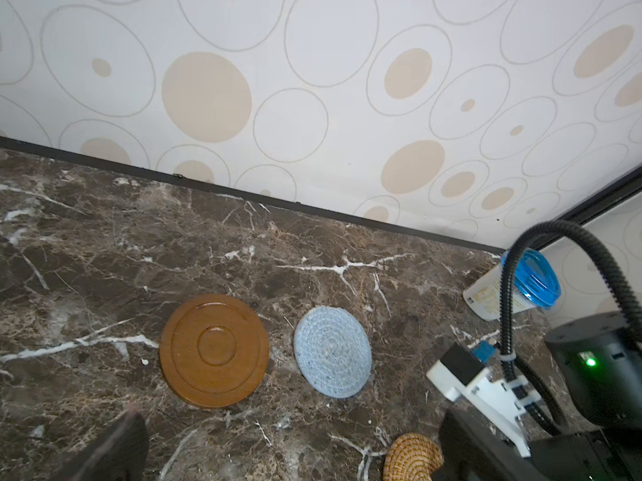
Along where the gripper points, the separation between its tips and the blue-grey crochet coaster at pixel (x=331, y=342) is 22.1 centimeters.
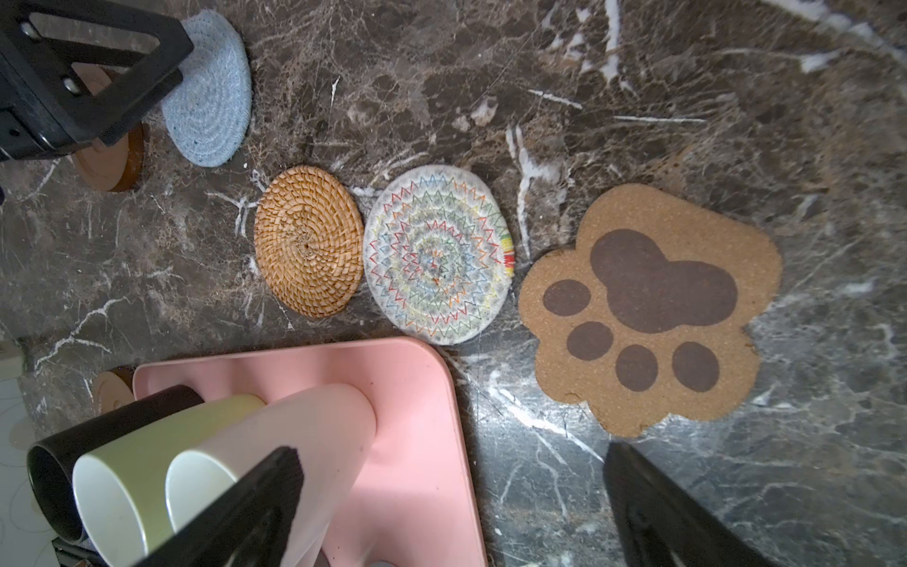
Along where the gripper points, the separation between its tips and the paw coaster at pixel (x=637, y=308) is 8.2 centimeters.
